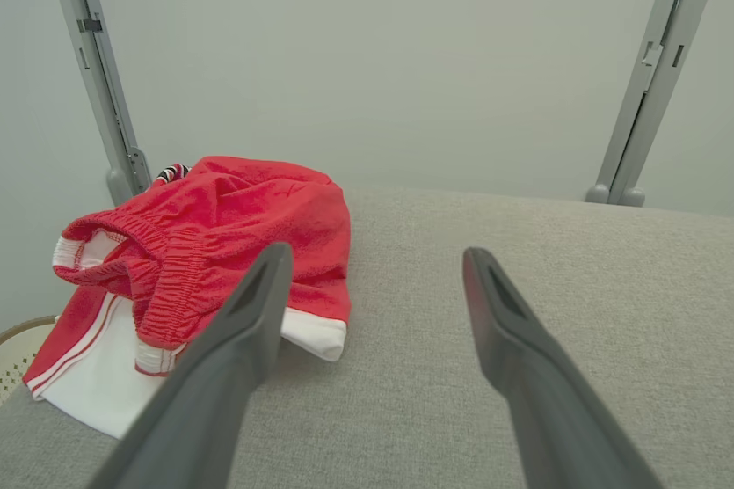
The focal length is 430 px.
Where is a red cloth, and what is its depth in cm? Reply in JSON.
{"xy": [193, 260], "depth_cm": 22.9}
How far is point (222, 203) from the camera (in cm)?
31.1
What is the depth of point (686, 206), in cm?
81.4
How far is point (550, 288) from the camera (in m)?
0.35
